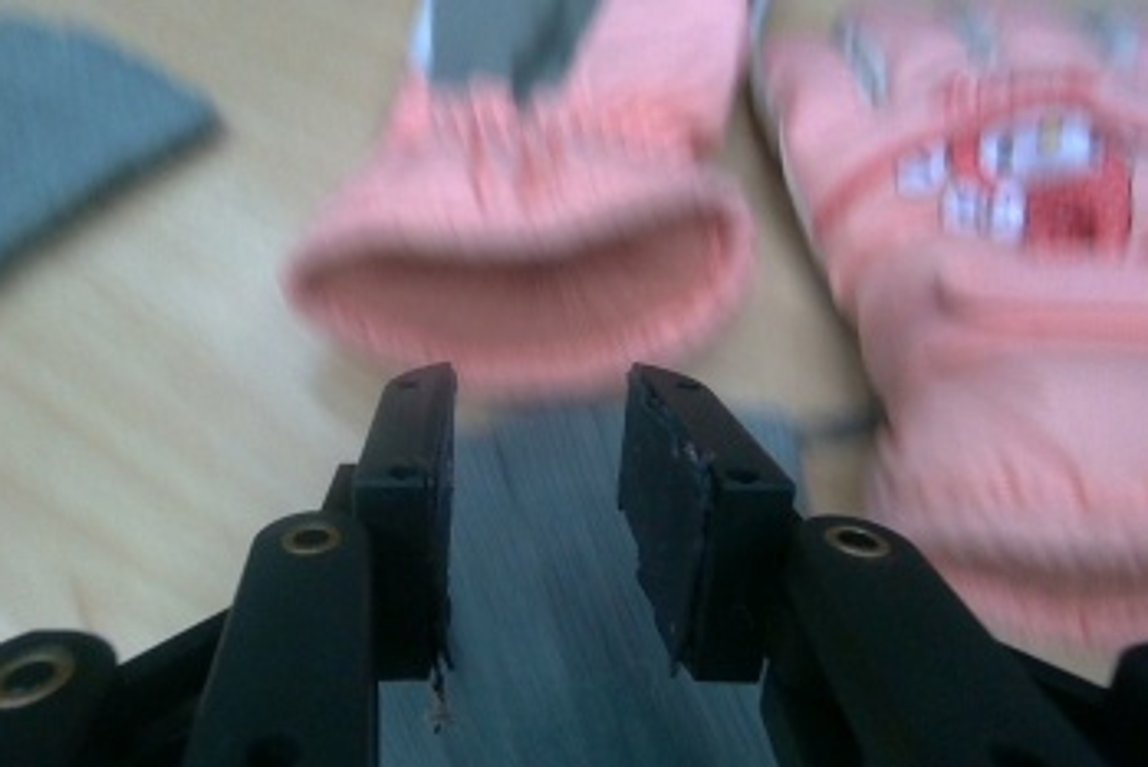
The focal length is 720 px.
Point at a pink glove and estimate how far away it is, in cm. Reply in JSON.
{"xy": [524, 251], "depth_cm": 14.1}
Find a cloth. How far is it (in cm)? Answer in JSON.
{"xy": [574, 715], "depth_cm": 13.3}
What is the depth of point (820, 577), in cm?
6.4
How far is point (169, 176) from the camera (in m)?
0.210
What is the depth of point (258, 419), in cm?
17.2
